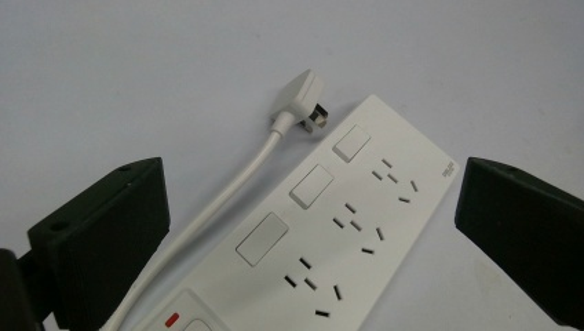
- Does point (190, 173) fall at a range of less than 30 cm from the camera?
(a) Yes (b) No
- a
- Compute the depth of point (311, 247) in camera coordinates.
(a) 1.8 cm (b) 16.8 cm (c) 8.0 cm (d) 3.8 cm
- b
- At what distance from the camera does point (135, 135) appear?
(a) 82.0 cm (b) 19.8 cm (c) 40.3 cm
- b
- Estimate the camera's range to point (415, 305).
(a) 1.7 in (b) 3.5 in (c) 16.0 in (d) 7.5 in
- d
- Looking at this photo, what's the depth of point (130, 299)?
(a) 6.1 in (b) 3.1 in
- a
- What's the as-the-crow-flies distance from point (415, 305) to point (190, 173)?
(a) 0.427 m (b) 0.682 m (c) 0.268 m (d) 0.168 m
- d
